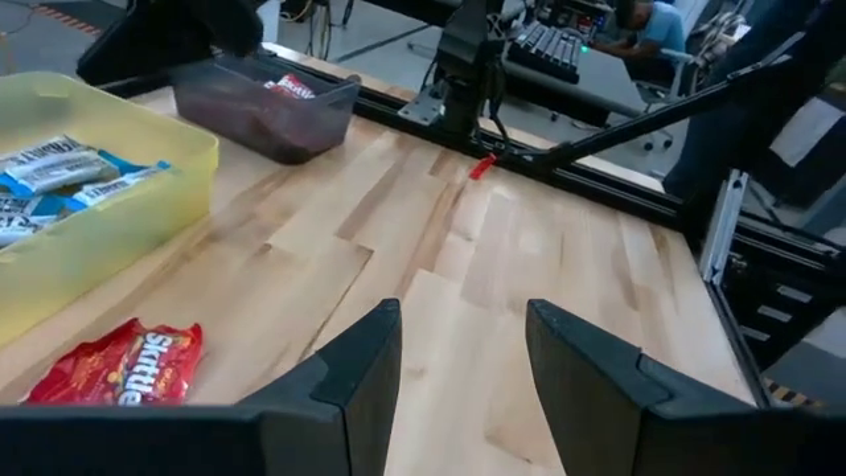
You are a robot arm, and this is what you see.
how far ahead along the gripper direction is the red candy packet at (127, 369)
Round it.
about 0.11 m
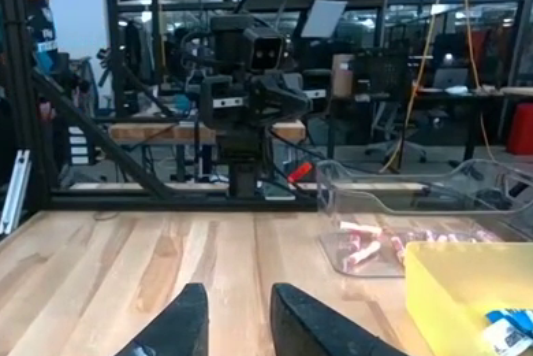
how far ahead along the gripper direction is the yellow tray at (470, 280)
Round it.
about 0.31 m
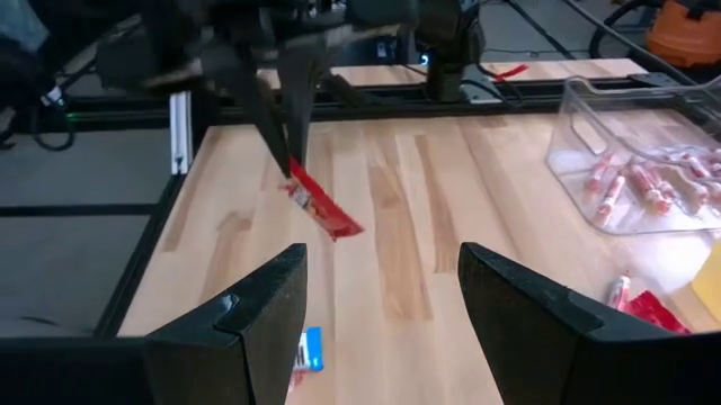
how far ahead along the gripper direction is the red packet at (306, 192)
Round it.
about 0.13 m
